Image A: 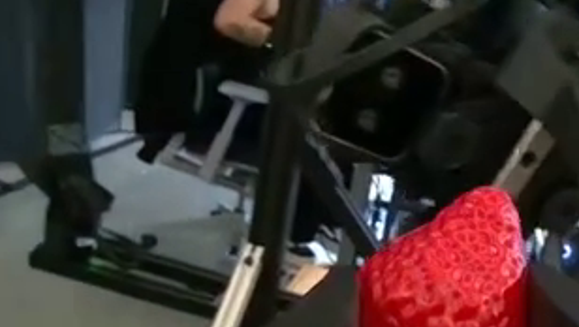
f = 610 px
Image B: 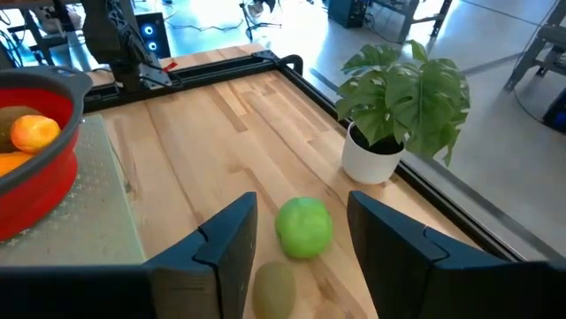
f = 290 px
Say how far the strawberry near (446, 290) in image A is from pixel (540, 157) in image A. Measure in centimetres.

13.2

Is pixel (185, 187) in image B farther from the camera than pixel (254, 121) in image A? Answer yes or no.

No.

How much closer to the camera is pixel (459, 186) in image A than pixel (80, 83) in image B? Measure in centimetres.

6.6

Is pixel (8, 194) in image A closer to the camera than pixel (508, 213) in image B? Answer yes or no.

No.

